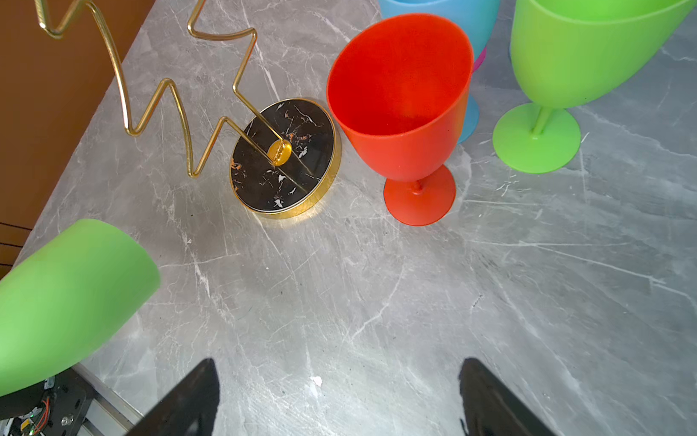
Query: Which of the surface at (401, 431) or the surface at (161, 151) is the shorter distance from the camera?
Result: The surface at (401, 431).
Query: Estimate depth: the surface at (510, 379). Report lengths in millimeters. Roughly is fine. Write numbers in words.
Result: Two hundred forty-seven millimetres.
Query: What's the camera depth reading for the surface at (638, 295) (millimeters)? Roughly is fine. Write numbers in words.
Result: Two hundred thirty-seven millimetres.
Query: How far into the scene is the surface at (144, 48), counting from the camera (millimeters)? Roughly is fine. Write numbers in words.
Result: Five hundred eighty-eight millimetres.
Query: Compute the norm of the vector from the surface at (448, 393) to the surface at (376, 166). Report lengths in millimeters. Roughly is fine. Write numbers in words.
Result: One hundred ninety-seven millimetres.
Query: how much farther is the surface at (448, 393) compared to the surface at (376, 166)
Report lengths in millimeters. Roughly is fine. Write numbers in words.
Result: Sixty-three millimetres.
